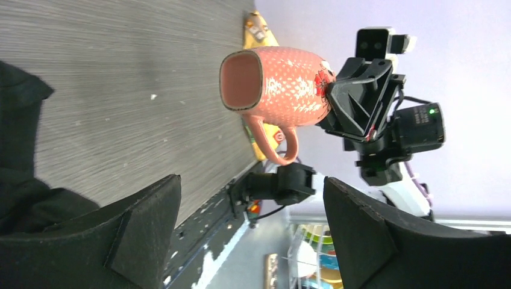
1. The mug less wide than 4 cm?
nope
